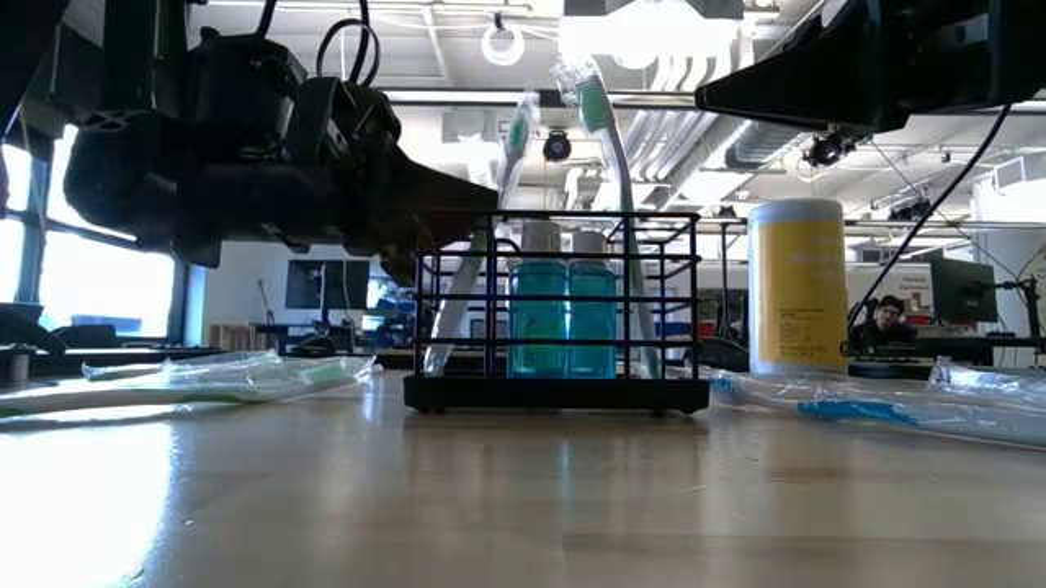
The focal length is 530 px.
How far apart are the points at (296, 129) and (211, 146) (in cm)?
14.7
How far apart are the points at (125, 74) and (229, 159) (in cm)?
9.5
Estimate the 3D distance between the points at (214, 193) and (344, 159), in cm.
10.3
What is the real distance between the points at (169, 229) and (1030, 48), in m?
0.458
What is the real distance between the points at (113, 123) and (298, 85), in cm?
17.0
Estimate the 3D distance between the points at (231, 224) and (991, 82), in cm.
38.5
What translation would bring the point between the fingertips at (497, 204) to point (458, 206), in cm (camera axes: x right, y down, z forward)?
-2.3, 0.4, -1.9
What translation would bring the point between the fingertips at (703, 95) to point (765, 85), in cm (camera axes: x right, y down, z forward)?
2.3, 0.3, -2.1
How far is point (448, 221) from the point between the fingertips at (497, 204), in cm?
3.7
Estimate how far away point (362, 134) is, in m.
0.358
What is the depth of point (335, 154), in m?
0.290
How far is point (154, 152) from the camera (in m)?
0.348
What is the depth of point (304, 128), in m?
0.262
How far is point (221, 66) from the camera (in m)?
0.342
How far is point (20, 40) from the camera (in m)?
0.384
